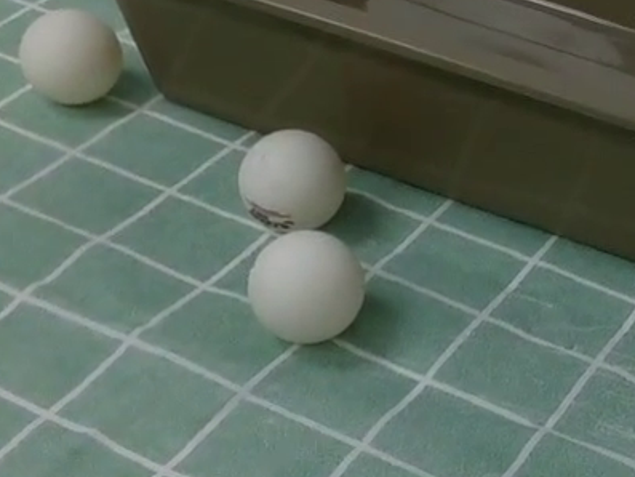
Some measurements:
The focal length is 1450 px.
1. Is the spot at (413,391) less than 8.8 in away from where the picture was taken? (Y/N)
N
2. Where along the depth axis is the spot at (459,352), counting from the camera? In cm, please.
Roughly 52.5 cm from the viewpoint.
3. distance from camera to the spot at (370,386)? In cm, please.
It's roughly 51.4 cm from the lens.
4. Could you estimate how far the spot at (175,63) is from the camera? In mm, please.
The spot at (175,63) sits about 632 mm away.
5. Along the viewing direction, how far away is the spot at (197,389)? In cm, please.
Estimated at 51.6 cm.
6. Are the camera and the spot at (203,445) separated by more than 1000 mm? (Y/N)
N
